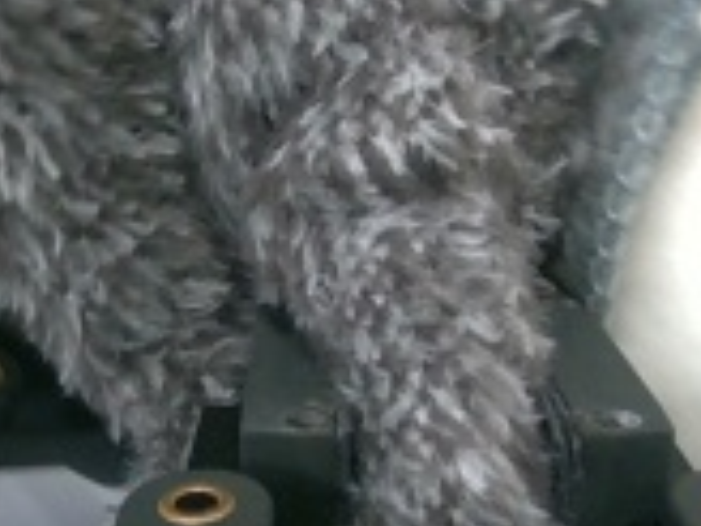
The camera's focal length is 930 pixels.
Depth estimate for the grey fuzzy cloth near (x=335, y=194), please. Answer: Around 8.4 cm.
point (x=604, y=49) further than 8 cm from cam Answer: Yes.
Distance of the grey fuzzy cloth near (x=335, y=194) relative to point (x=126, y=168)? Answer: Around 2.2 cm.
